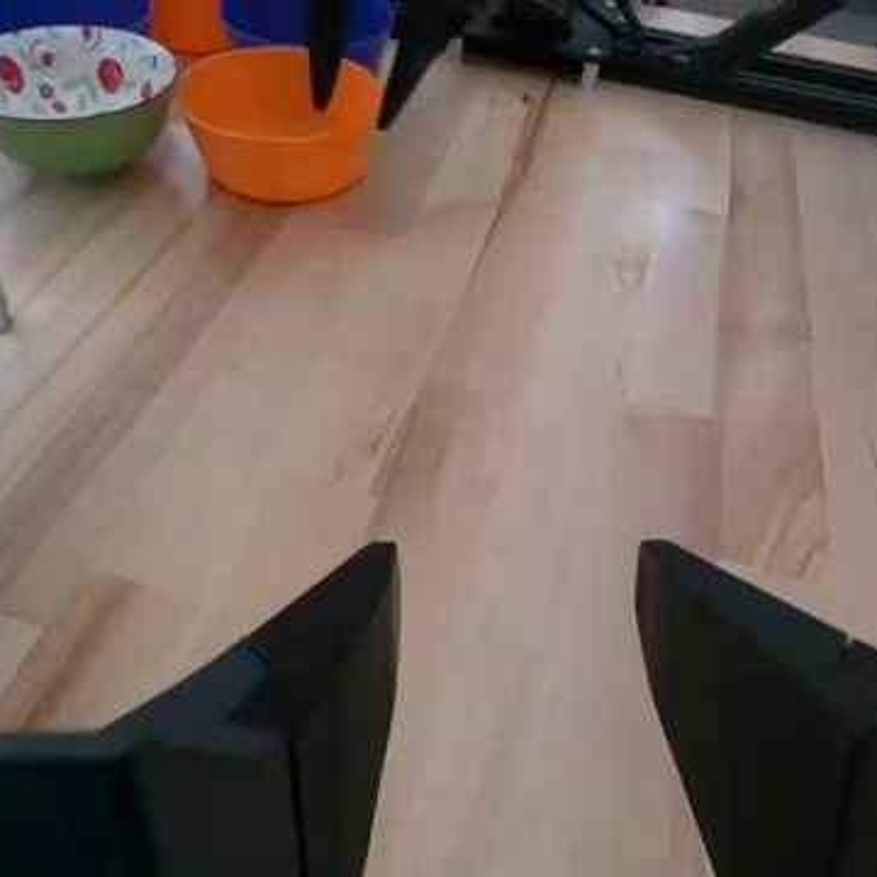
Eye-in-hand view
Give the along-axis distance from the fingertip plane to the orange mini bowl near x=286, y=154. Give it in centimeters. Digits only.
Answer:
37.0
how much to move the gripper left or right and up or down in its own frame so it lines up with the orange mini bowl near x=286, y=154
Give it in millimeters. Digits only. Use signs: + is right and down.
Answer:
[-104, -59]
